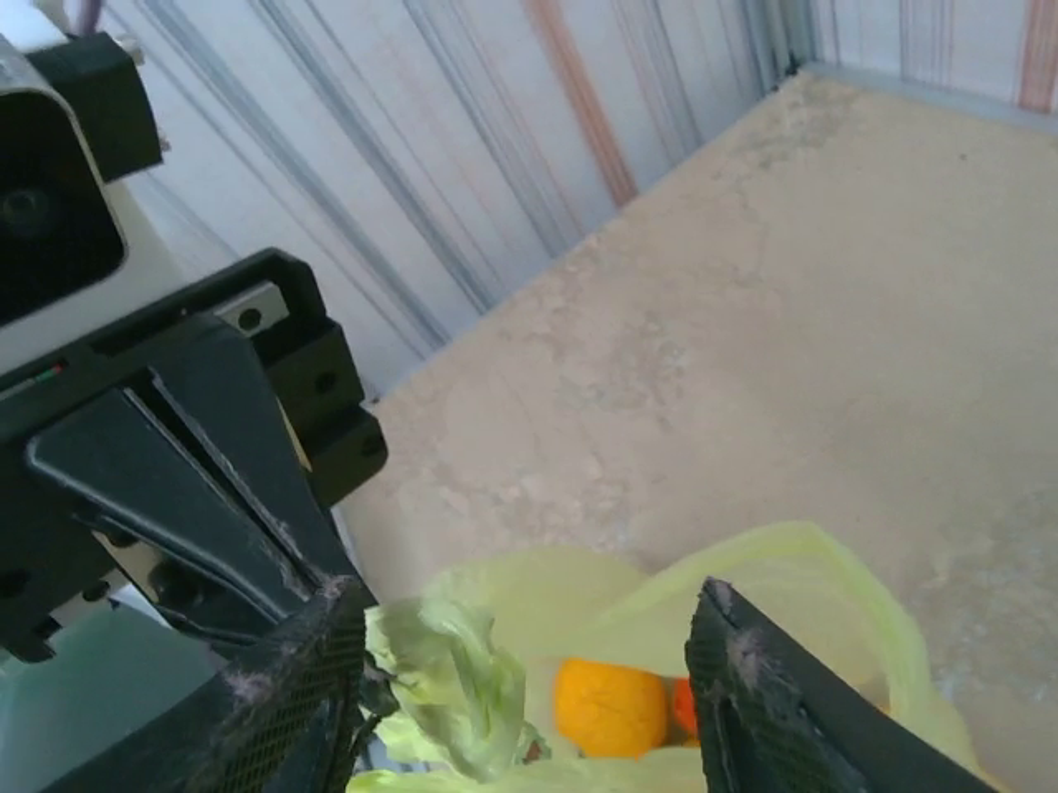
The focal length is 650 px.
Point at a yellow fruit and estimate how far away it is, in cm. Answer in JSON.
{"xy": [612, 709], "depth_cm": 38.8}
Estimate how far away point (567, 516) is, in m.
0.541
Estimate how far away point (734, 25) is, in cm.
76.3
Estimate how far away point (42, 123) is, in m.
0.159
